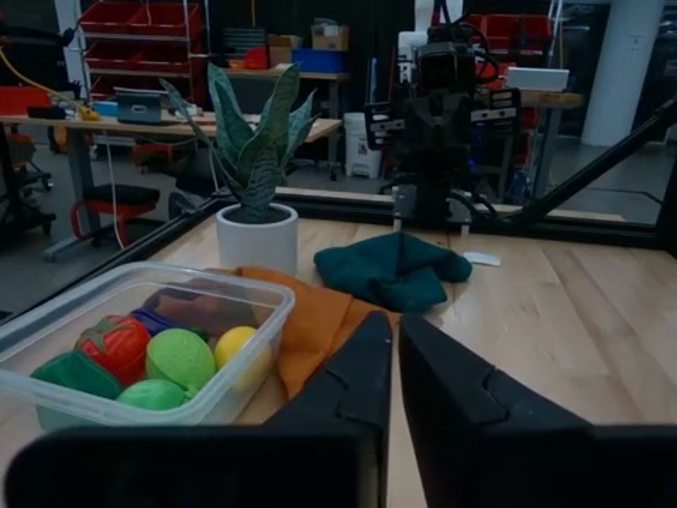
**Is the surface at (638, 370) more distant from the camera than 30 centimeters? Return a boolean.**
True

**Straight-line distance, the surface at (150, 76) to the surface at (595, 147)? Reply in plain English.**
The distance is about 506 centimeters.

**Is the surface at (150, 76) in front of the surface at (669, 113), as seen from the camera? Return a boolean.**
False

**Could you estimate how far the surface at (656, 167) is from the camera? Reply in plain English.**
Maybe 448 centimeters.

**Give the depth of the surface at (250, 394) relative to the camera. Reply in plain English.**
The surface at (250, 394) sits about 35 centimeters away.

**Estimate the distance between the camera and the surface at (374, 47). Reply in plain English.**
About 478 centimeters.

